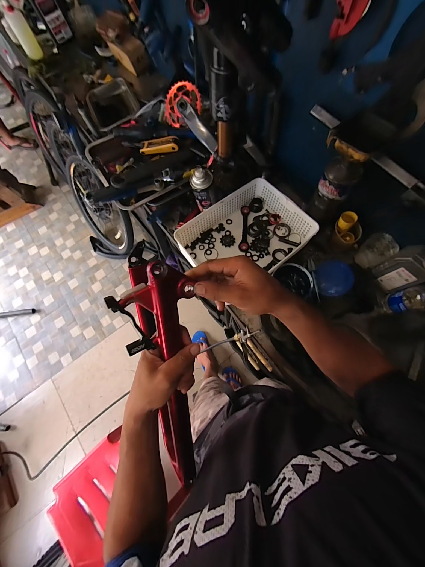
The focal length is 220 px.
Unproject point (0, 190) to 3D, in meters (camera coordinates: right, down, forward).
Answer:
(-1.610, -0.706, 1.672)

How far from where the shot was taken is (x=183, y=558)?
0.207m

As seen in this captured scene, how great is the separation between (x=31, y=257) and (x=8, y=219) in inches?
17.44

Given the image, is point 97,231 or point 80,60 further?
point 97,231

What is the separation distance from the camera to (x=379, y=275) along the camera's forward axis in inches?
23.18

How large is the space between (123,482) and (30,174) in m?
2.643

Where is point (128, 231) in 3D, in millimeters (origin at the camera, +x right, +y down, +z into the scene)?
(-522, -320, 1366)

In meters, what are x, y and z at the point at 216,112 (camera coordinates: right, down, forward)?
(0.007, -0.289, 0.371)

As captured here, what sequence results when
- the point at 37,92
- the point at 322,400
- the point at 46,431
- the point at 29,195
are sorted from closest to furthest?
the point at 322,400 → the point at 46,431 → the point at 37,92 → the point at 29,195

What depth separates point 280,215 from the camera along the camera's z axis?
0.677m

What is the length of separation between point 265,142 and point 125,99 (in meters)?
0.697

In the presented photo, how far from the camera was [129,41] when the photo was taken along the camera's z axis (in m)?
0.912

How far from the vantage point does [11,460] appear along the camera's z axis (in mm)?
1283

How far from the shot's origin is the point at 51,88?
40.51 inches

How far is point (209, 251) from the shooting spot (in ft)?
2.152

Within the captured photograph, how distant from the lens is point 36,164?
2.063 metres

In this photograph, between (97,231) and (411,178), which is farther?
(97,231)

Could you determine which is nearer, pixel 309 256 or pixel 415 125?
pixel 415 125

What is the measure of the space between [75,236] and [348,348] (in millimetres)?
2030

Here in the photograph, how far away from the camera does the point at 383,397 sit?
0.303 metres

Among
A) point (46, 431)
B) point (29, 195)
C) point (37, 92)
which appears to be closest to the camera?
point (46, 431)

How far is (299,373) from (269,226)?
16.67 inches

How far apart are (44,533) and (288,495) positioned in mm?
1840
